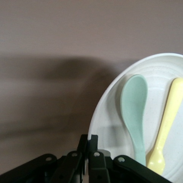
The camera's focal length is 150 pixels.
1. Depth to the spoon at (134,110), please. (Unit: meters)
0.174
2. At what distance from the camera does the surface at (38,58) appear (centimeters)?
20.1
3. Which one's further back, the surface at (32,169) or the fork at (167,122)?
fork at (167,122)
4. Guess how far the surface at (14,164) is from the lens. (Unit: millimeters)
205
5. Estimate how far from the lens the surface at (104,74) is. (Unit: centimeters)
24.5
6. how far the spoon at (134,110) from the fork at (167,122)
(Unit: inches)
2.4
